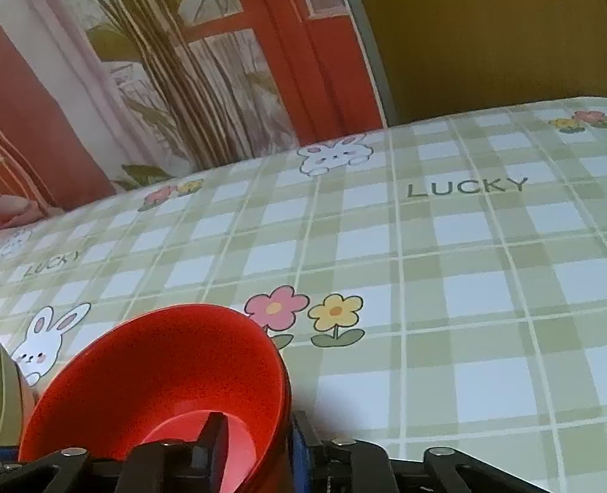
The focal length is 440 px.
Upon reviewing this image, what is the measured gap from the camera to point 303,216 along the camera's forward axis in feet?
1.157

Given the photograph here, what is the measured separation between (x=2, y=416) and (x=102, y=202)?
40.9 cm

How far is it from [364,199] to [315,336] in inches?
5.55

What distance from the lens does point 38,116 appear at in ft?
1.747

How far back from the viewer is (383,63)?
0.473 metres

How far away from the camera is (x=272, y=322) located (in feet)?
0.856

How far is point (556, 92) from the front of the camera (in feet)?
1.496

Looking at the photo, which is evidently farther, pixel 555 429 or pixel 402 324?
pixel 402 324

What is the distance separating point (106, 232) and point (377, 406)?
37.7 cm

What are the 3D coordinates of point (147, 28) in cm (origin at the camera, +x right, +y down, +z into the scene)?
(-17.3, -26.3, 46.1)

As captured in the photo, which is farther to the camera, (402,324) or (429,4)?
(429,4)

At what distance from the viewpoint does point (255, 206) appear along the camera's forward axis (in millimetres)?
392

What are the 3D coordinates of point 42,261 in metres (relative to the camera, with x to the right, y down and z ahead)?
(-0.303, 0.009, 0.461)

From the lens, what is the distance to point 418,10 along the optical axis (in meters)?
0.440

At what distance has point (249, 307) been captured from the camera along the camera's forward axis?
0.279 m

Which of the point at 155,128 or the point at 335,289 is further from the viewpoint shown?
the point at 155,128

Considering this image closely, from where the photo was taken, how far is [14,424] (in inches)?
7.42

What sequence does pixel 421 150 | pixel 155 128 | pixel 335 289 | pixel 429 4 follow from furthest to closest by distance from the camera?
pixel 155 128 > pixel 429 4 > pixel 421 150 > pixel 335 289

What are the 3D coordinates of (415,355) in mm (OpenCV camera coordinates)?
(56, 52, 210)

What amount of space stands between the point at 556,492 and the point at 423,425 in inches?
2.63

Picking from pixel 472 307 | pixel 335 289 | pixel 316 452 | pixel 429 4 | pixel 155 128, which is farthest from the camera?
pixel 155 128

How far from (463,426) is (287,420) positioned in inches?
3.48

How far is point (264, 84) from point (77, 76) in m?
0.244
